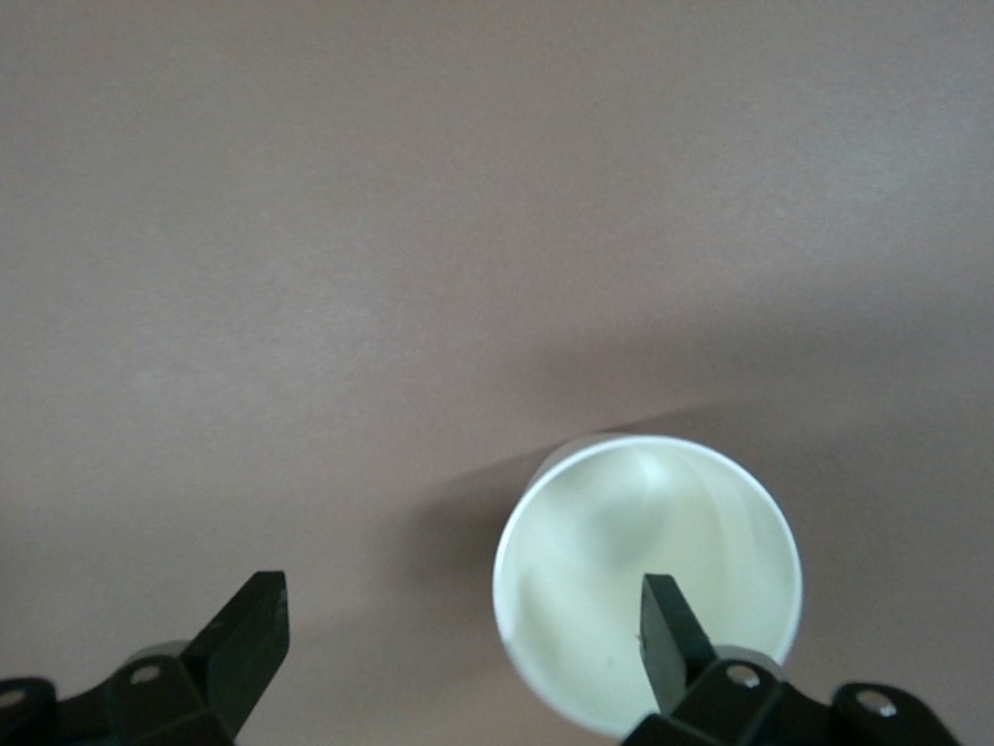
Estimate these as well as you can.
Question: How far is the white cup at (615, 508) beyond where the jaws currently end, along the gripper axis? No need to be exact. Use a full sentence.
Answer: Along the gripper's pointing direction, the white cup at (615, 508) lies ahead of the fingertips by 0.07 m.

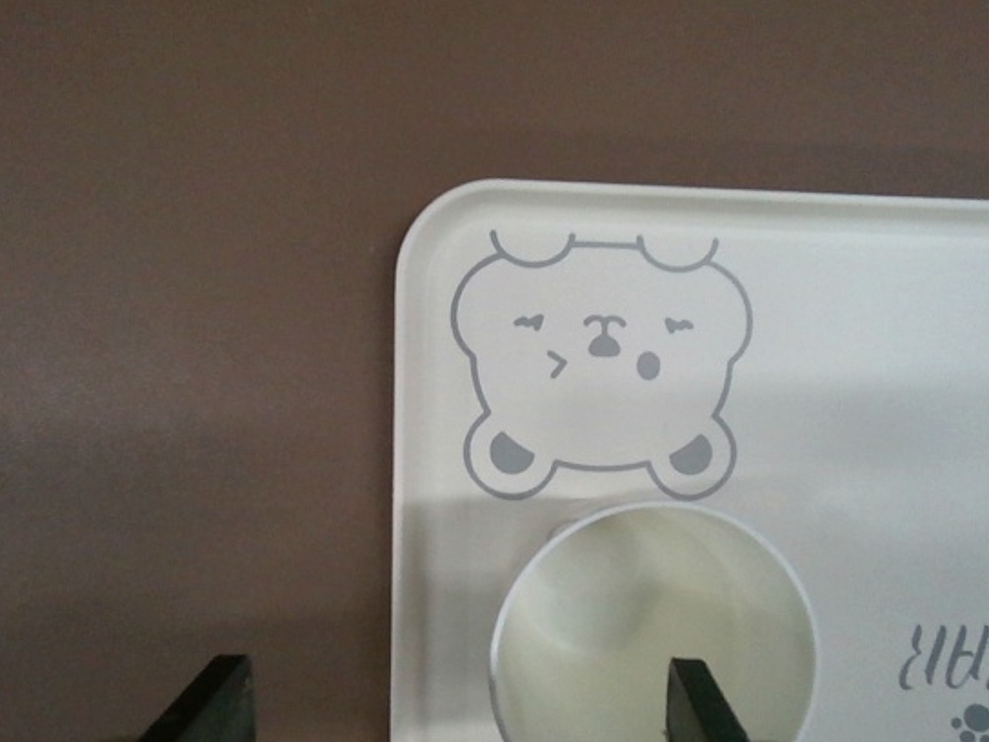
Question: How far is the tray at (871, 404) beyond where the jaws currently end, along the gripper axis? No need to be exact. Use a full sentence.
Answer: Along the gripper's pointing direction, the tray at (871, 404) lies ahead of the fingertips by 0.09 m.

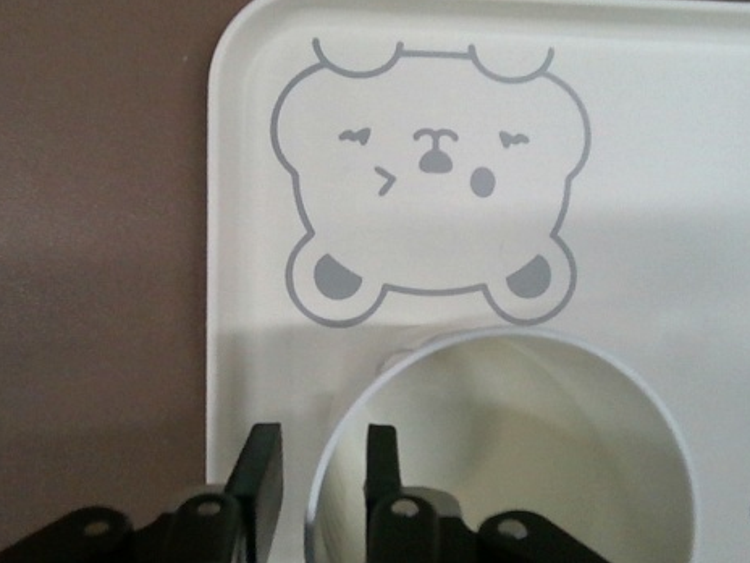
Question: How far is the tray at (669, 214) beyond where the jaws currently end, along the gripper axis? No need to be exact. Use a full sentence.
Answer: Along the gripper's pointing direction, the tray at (669, 214) lies ahead of the fingertips by 0.05 m.

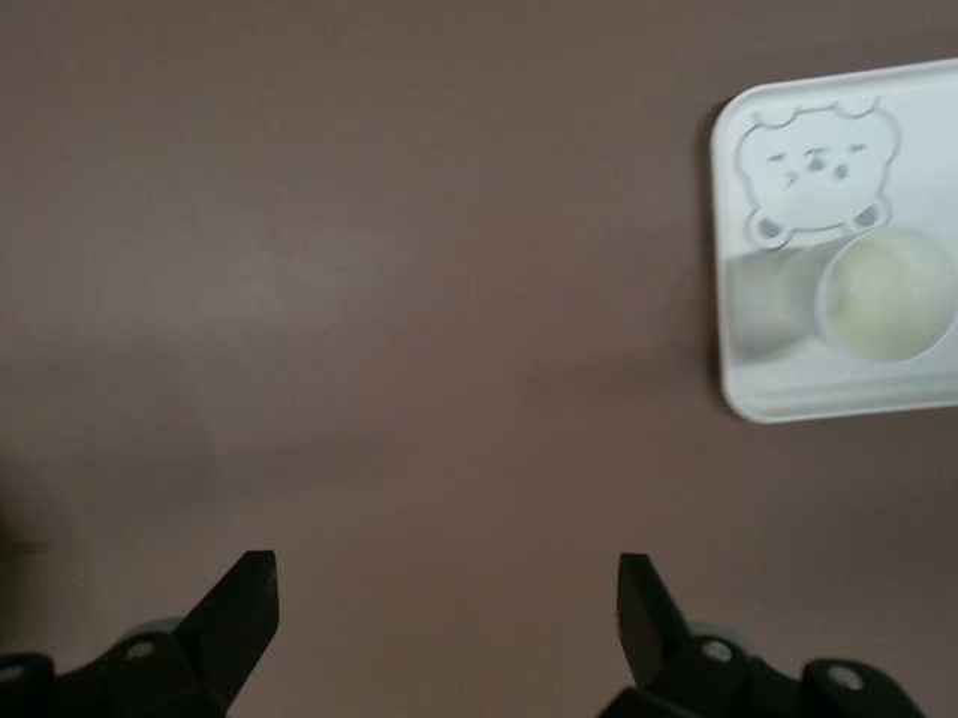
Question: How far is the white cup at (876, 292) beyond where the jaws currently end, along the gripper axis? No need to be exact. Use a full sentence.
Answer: Along the gripper's pointing direction, the white cup at (876, 292) lies ahead of the fingertips by 0.23 m.

